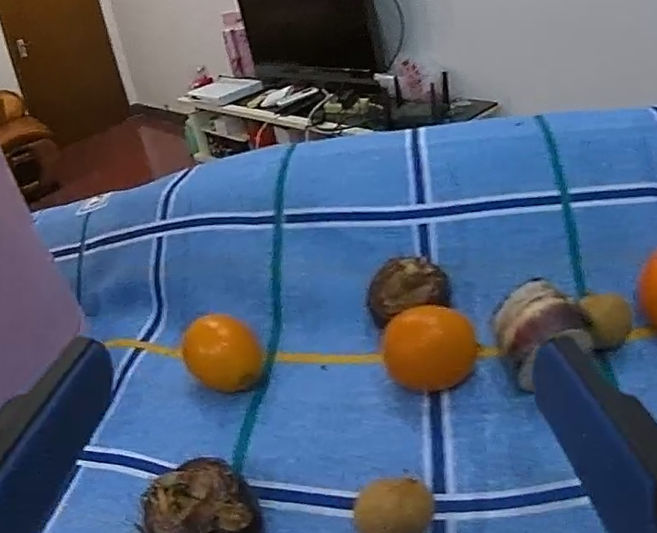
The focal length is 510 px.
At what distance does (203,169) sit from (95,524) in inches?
9.02

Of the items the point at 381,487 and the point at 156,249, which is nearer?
the point at 381,487

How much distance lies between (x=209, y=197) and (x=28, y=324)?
13.2 centimetres

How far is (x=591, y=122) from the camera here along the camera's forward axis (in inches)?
10.19

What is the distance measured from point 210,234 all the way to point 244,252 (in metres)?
0.026

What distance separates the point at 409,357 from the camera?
0.670 feet

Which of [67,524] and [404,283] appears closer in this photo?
[67,524]

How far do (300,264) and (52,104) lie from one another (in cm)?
425.0

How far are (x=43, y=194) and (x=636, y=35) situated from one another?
3141 millimetres

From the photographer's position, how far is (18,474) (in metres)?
0.067

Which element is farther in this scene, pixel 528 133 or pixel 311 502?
pixel 528 133

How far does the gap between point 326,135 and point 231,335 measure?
4.508 ft

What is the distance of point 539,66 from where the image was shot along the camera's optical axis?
1285 millimetres

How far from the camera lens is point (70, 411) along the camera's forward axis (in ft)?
0.285

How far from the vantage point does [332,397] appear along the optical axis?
0.221 metres

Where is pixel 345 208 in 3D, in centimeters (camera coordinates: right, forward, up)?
(0.9, 27.6, 3.1)

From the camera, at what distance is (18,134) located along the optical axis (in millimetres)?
2643

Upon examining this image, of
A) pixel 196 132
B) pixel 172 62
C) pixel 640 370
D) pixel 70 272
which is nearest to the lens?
pixel 640 370

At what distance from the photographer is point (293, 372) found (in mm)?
240

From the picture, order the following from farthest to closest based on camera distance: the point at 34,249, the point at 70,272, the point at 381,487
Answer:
the point at 70,272
the point at 34,249
the point at 381,487

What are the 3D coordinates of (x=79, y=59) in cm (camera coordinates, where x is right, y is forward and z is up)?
(-210.6, 362.0, 168.1)

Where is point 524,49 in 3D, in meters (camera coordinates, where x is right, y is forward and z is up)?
(0.574, 1.294, 0.614)

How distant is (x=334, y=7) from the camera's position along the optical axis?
1574 mm
